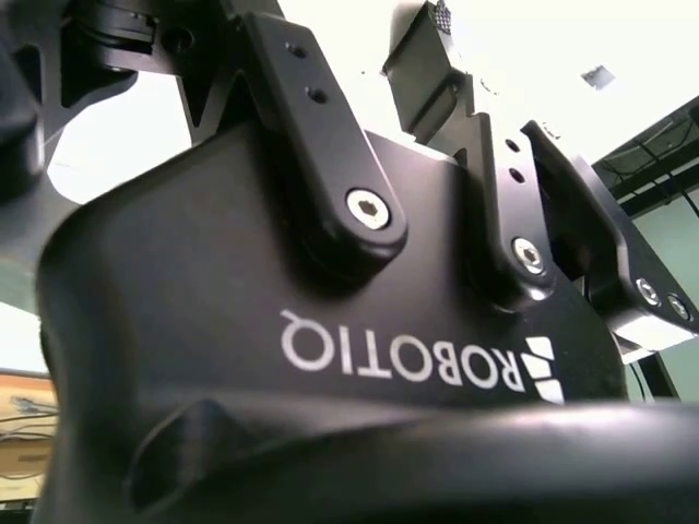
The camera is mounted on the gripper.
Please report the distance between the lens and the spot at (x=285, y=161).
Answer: ~7.8 cm
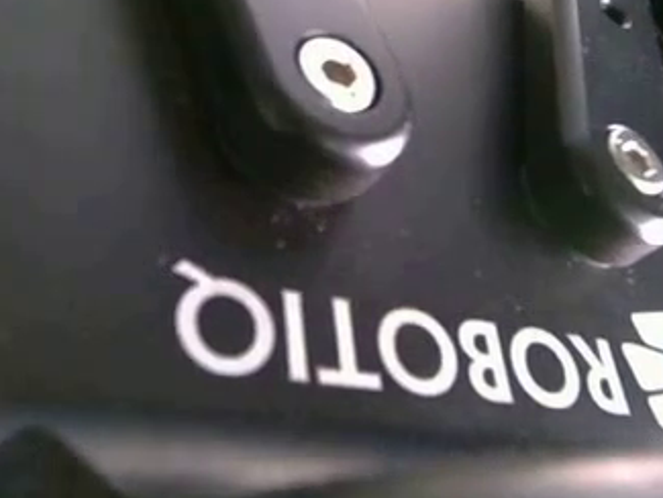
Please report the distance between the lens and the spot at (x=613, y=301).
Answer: ~9.1 cm
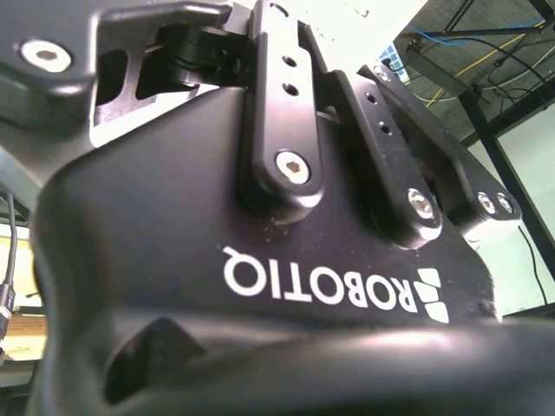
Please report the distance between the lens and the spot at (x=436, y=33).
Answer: ~102.6 cm
